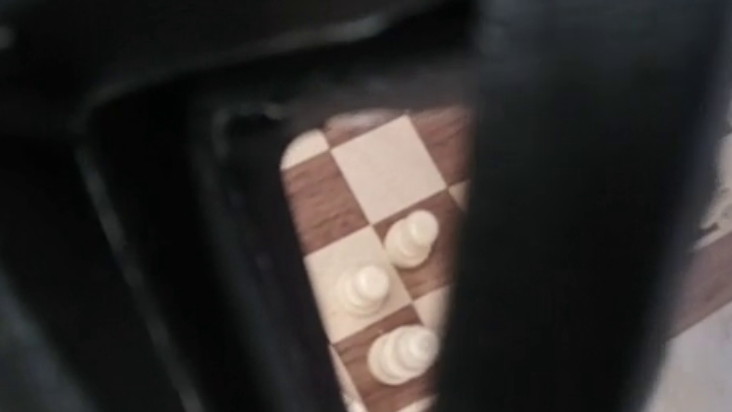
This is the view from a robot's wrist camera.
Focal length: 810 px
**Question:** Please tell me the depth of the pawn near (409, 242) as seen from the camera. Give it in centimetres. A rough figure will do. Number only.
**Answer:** 27

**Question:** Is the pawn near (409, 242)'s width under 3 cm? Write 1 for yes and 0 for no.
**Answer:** 1

